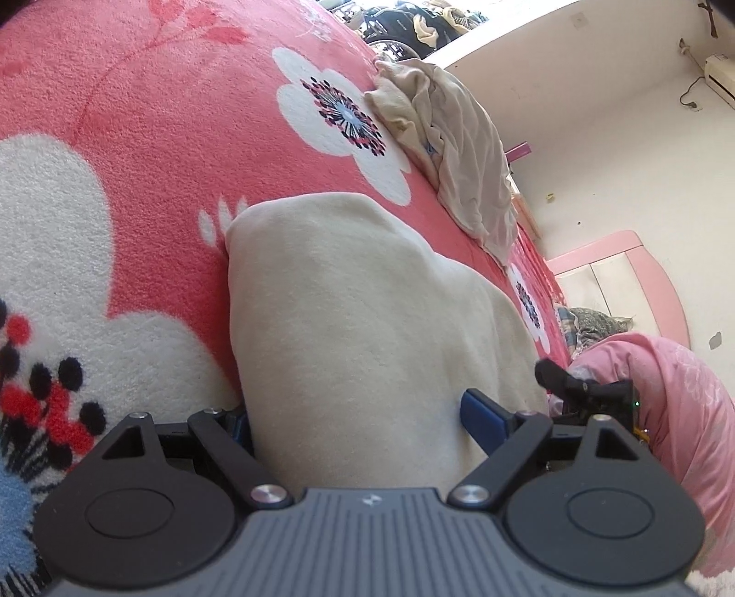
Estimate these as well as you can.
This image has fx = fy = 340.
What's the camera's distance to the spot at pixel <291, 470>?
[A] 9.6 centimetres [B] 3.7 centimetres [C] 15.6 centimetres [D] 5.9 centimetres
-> [A]
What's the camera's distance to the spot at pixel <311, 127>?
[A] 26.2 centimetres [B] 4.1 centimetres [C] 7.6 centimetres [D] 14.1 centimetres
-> [A]
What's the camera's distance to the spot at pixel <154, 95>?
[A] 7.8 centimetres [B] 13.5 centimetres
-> [B]
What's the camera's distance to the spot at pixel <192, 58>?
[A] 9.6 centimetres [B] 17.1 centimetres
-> [B]
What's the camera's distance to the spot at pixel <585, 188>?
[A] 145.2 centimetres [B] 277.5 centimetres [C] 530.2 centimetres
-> [A]
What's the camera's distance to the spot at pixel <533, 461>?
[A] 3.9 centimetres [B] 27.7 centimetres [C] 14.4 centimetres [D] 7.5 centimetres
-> [D]
